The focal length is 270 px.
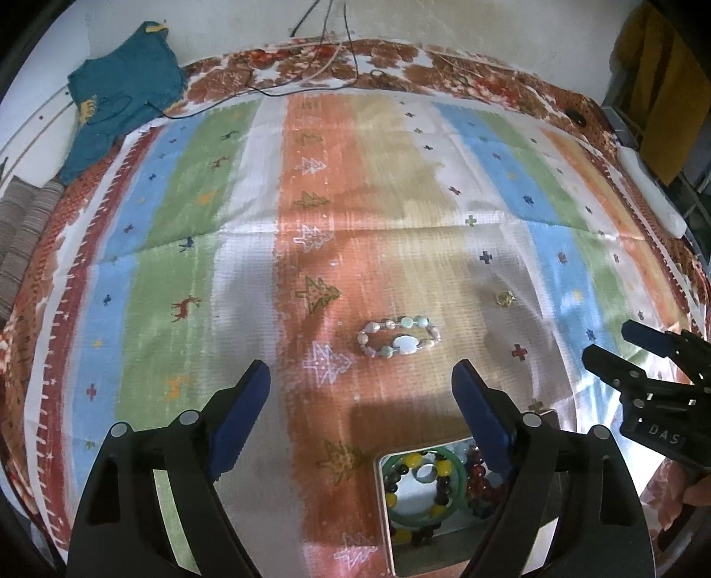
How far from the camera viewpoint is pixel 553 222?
0.34 meters

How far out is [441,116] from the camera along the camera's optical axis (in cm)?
46.1

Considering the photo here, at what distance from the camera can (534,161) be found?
433 mm

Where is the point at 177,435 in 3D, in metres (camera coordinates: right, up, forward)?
(-0.056, -0.043, 0.061)

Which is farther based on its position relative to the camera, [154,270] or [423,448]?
[154,270]

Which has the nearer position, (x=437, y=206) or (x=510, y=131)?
(x=437, y=206)

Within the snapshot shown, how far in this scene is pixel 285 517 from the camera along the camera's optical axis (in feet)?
0.49

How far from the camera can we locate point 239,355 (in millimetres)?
215

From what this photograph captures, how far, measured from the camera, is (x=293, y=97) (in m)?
0.45

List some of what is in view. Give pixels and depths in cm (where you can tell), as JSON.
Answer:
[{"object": "pastel bead bracelet", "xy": [398, 341]}, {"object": "small gold ring", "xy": [503, 297]}, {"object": "metal jewelry tin", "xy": [385, 511], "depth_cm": 12.1}, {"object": "striped cloth", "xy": [200, 267], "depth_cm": 25.2}, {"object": "teal garment", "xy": [120, 98]}]

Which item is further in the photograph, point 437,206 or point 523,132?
point 523,132

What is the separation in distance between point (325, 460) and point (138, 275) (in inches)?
11.12

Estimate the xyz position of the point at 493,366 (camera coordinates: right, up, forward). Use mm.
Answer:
(128, -70, 233)

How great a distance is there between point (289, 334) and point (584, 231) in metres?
0.49

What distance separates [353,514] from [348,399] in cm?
9.8

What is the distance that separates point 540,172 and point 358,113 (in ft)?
1.21

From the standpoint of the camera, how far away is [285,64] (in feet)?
1.73

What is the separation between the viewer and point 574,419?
196 mm
